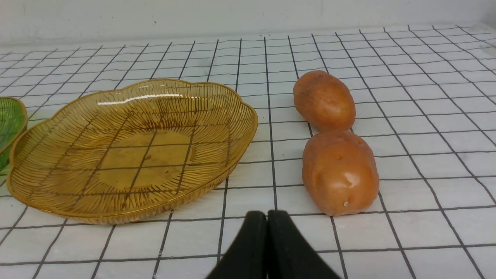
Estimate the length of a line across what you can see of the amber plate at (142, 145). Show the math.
True size ≈ 24.4 cm
Opposite edges: (7, 183), (257, 122)
Size in pixels = √((257 - 7)² + (183 - 122)²) = 257 px
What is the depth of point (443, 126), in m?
0.421
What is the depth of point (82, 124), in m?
0.437
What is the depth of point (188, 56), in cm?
66.3
